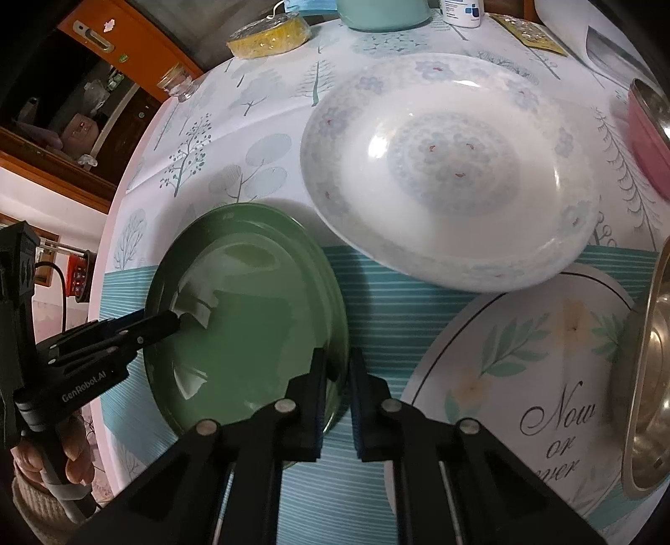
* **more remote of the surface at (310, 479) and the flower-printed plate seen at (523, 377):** the surface at (310, 479)
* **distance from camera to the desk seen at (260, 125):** 19.4 centimetres
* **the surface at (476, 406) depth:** 10.6 centimetres
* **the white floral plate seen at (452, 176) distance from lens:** 13.1 centimetres
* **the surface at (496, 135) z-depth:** 12.5 centimetres
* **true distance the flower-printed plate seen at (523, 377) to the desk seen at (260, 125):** 27.4 centimetres
